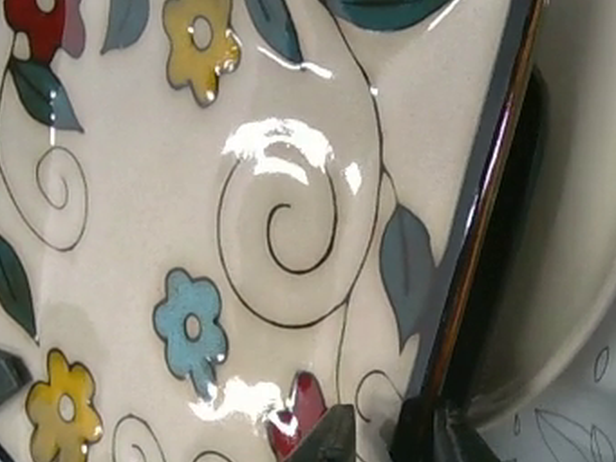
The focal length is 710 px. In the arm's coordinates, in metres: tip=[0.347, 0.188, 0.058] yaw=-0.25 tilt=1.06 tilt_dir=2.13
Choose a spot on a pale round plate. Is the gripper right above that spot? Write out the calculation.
Pale round plate: pixel (613, 55)
Going straight down, the gripper lands at: (393, 420)
Offset right in the image ≈ 0.024 m
Offset up in the image ≈ 0.073 m
Image right, in the arm's axes = (cos(yaw), sin(yaw)) = (cos(-0.25), sin(-0.25)) = (0.969, -0.247)
Image up, in the arm's axes = (-sin(yaw), cos(yaw)) = (0.247, 0.969)
Move = offset right · image right + offset up · image up = 0.024 · (0.969, -0.247) + 0.073 · (0.247, 0.969) = (0.041, 0.065) m
New position = tip + move = (0.347, 0.188) + (0.041, 0.065) = (0.388, 0.253) m
Distance to move = √(0.041² + 0.065²) = 0.077 m
Lined up (within 0.02 m)? 0.077 ≥ 0.02, so no
